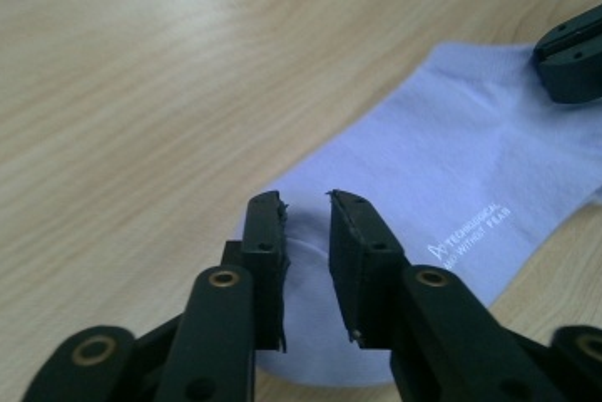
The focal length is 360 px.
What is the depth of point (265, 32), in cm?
18.7
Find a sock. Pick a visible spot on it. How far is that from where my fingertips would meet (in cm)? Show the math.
Where the fingertips would meet: at (300, 207), depth: about 11.2 cm
Sock: at (475, 161), depth: about 15.1 cm
Forward = object depth - fingertip depth = 15.1 - 11.2 = 3.9 cm
Right of the fingertips: about 7.7 cm
Down from the fingertips: about -1.9 cm
Straight-line distance = sqrt(forward^2 + right^2 + down^2) = sqrt(3.9^2 + 7.7^2 + (-1.9)^2) = 8.8 cm
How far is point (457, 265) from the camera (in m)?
0.126
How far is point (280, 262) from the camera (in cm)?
7.8
